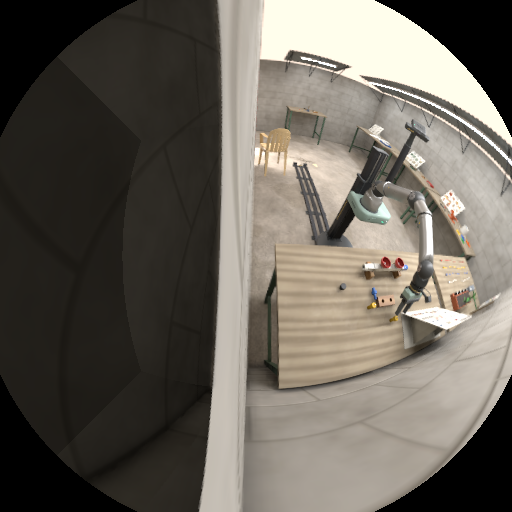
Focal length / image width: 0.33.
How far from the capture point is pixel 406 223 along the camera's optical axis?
2236 mm

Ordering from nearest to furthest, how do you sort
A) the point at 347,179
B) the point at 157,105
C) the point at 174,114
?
1. the point at 157,105
2. the point at 174,114
3. the point at 347,179

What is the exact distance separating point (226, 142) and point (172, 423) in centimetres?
37.8

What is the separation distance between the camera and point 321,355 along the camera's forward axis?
536 millimetres

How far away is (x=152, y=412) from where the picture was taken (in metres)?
0.133

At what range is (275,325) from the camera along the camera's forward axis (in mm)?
1378

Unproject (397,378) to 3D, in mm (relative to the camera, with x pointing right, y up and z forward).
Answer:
(453, -392, 304)

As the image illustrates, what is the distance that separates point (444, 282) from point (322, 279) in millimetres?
1151

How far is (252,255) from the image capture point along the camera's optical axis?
1730mm

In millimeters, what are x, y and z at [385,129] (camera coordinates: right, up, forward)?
(3323, 3246, 2574)

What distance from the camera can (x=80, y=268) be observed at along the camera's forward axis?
0.081 meters

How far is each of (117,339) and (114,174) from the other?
0.533 feet

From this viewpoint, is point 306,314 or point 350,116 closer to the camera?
point 306,314

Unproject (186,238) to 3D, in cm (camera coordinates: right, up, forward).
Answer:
(-14.3, 3.6, 32.9)

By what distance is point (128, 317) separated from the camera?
142 mm

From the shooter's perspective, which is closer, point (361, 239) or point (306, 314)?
point (306, 314)

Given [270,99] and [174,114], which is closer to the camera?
[174,114]

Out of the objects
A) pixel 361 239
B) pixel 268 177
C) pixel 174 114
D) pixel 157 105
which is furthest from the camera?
pixel 268 177

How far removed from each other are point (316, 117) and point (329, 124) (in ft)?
1.410

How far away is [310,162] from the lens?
2889 mm

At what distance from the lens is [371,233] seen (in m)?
2.005

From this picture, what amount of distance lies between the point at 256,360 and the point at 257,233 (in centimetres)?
129.2

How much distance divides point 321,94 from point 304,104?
0.559 meters
